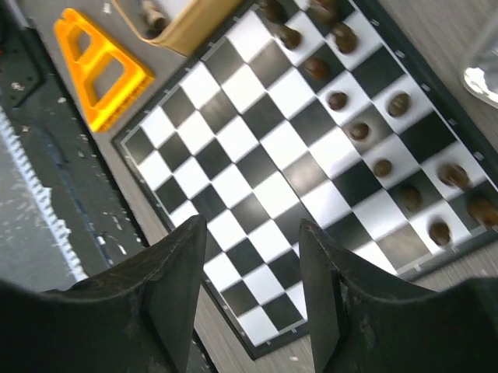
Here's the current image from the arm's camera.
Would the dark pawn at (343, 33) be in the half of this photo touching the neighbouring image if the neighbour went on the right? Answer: yes
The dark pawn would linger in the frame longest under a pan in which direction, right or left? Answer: right
